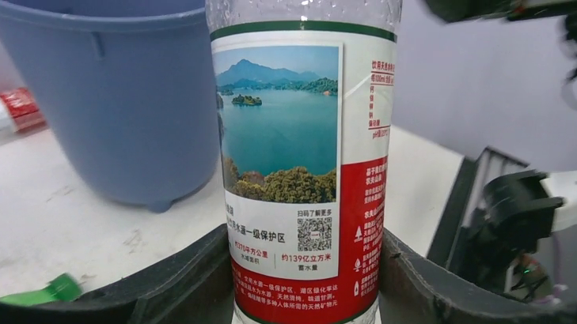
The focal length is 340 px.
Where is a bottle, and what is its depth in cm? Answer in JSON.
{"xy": [303, 51], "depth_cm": 8.3}
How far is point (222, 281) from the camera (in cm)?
11.3
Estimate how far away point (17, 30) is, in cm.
28.7
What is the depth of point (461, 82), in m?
0.679
